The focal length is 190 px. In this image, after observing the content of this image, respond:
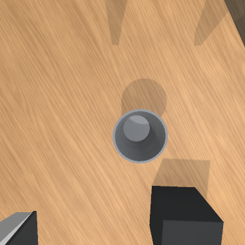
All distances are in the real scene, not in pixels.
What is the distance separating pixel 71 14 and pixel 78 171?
0.257 metres

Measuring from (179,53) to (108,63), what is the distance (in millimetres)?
116

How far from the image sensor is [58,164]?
0.332 m

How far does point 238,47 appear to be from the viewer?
1.009 feet

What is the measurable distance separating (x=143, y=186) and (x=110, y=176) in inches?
2.32

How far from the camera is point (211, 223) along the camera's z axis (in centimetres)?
23.7

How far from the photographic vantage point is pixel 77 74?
0.315m

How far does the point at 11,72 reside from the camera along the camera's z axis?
31.5 centimetres

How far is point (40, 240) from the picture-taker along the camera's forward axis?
0.348 m

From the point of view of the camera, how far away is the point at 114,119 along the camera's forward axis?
1.058ft

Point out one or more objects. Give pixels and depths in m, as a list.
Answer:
- cup (140,136): 0.321 m
- box (183,218): 0.243 m

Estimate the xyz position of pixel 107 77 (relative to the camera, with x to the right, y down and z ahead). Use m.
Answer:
(-0.025, -0.074, 0.315)

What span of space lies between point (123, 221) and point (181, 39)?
0.326 meters

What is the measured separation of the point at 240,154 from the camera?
328 mm

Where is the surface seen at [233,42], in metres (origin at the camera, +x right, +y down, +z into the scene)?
(0.179, -0.130, 0.307)
